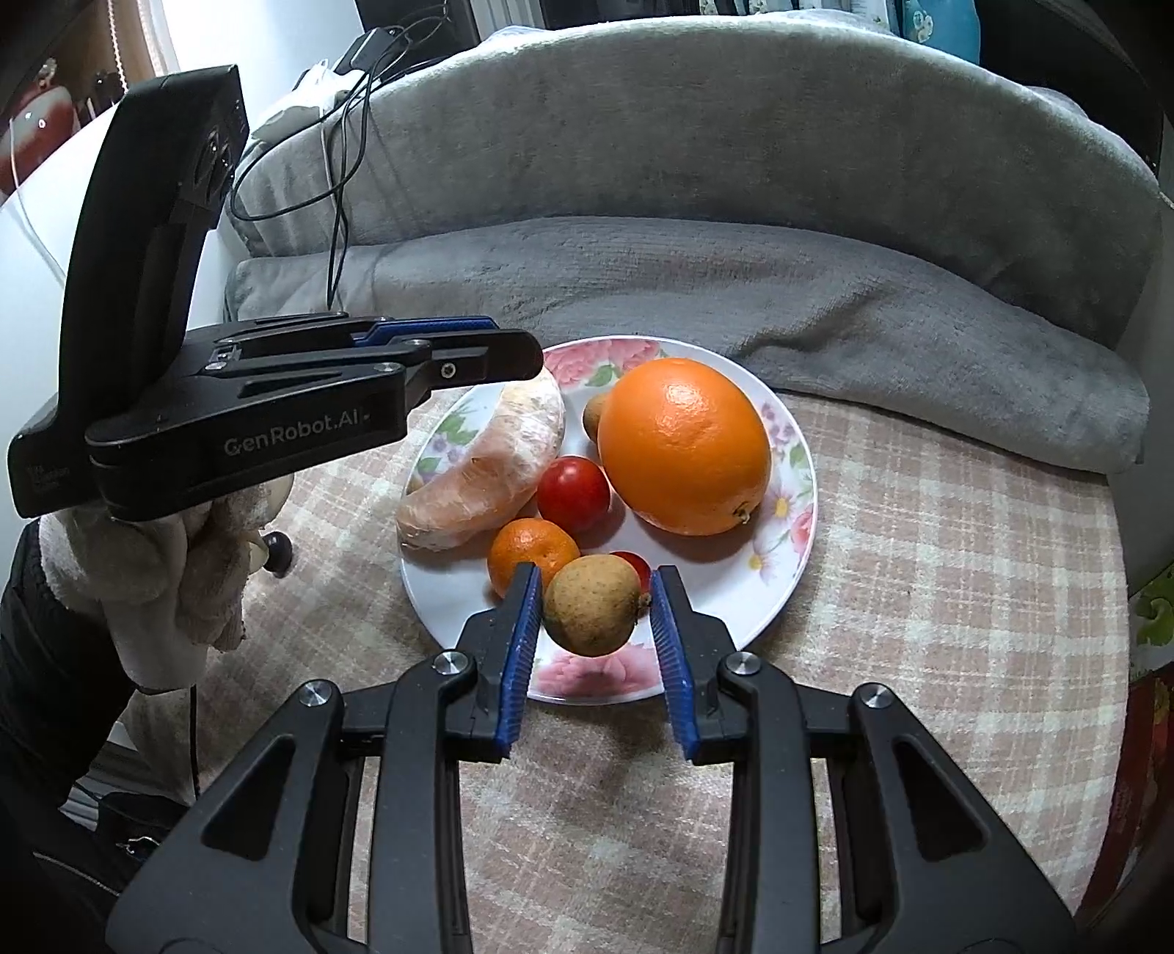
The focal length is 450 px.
Query: A laser rangefinder at the camera fires one pulse that strikes both the tomato at (574, 494) and the brown round fruit at (593, 604). Does the reflection off the tomato at (574, 494) come back later?
Result: yes
Query: Would a student be correct in claiming the camera is closer to the tomato at (574, 494) than to the brown round fruit at (593, 604)?
Result: no
